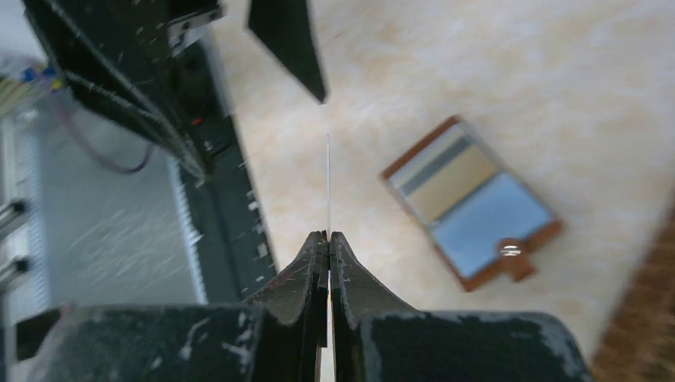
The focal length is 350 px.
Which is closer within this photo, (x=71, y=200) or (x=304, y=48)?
(x=304, y=48)

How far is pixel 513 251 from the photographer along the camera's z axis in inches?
11.77

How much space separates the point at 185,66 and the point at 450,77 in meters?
0.409

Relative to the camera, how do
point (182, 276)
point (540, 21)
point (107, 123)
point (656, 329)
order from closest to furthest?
point (656, 329) → point (540, 21) → point (182, 276) → point (107, 123)

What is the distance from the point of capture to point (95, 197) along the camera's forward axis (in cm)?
60.0

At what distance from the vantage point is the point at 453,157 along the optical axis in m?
0.349

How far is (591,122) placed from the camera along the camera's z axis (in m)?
0.320

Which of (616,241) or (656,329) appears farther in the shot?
(616,241)

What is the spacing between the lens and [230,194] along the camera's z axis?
1.577ft

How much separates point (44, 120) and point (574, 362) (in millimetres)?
945

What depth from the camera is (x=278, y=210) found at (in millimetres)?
448

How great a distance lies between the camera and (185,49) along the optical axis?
558 millimetres

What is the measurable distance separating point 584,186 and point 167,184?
1.767 feet

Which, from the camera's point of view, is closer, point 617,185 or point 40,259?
point 617,185

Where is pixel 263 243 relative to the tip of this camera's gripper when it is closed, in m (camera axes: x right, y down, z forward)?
(-0.093, 0.045, 0.298)

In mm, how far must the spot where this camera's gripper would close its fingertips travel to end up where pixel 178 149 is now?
90

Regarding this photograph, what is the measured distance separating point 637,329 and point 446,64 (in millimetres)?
300

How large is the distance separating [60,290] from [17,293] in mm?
135

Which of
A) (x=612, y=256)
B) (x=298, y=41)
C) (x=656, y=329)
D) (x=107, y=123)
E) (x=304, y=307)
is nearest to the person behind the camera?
(x=304, y=307)

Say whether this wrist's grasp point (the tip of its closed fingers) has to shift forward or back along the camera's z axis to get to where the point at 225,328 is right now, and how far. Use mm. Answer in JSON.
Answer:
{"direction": "back", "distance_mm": 116}

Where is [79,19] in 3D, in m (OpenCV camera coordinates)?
(-0.104, -0.070, 0.137)

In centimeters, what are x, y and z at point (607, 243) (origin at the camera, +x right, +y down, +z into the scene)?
(23.9, 4.5, 30.1)

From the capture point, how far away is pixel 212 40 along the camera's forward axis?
21.66 inches

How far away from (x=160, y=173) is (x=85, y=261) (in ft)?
0.710

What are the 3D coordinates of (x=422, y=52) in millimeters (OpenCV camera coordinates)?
(99, -164, 400)

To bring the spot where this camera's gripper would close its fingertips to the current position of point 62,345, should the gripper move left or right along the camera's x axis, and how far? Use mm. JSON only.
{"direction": "left", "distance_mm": 22}

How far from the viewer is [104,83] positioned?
0.162 meters
